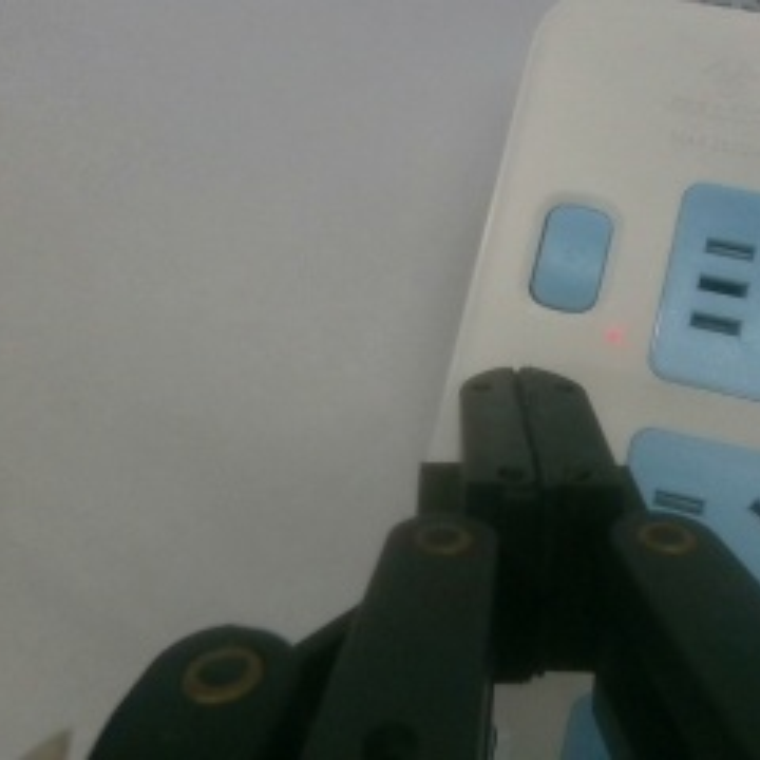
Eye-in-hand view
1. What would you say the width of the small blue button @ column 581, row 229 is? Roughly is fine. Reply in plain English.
Edge to edge, the small blue button @ column 581, row 229 spans 1 centimeter.
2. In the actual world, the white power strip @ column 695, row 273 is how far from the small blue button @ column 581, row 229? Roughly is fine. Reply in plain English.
Between the white power strip @ column 695, row 273 and the small blue button @ column 581, row 229, the distance is 2 centimeters.
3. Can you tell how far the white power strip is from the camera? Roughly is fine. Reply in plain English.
From the viewpoint of this photo, the white power strip is 11 centimeters away.
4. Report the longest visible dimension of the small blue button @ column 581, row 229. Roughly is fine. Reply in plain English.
Physically, the small blue button @ column 581, row 229 is about 2 centimeters in length.
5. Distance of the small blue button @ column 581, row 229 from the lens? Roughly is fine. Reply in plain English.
The small blue button @ column 581, row 229 sits 12 centimeters from the camera.
